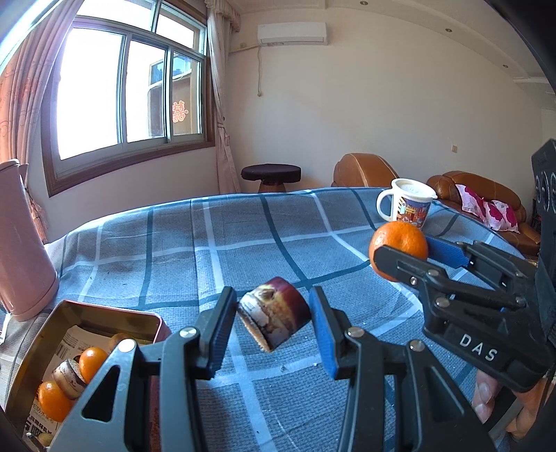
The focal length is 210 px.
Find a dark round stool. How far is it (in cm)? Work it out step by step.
Location: (273, 176)
Edges: (243, 178), (300, 177)
Apparent size = √((300 − 243)² + (178 − 177)²) = 57 px
True size ≈ 55.4 cm
Distance from the camera = focal length × true size ÷ apparent size = 210 × 55.4 ÷ 57 = 204.1 cm
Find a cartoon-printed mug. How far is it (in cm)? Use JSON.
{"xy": [412, 196], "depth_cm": 32.8}
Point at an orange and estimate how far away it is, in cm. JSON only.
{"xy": [402, 236], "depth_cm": 13.1}
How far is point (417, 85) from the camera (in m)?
1.558
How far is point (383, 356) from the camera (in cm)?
6.6
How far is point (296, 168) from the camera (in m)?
2.050
